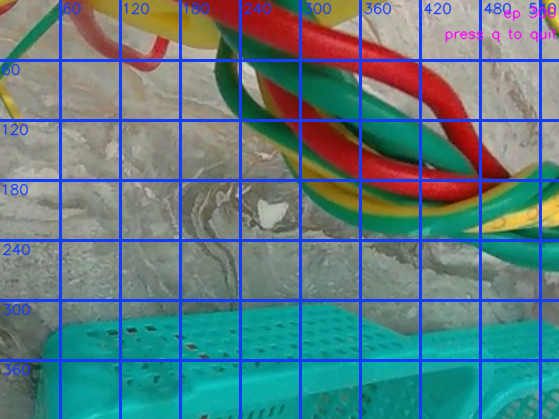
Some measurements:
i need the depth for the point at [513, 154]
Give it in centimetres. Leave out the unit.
44.3
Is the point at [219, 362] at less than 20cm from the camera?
no
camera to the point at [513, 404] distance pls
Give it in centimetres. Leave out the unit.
60.7
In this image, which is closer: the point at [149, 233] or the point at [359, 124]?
point at [359, 124]
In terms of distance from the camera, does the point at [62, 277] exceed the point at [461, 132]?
yes
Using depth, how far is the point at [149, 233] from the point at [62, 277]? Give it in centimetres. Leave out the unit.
4.8
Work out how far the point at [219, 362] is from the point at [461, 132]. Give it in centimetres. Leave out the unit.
23.6
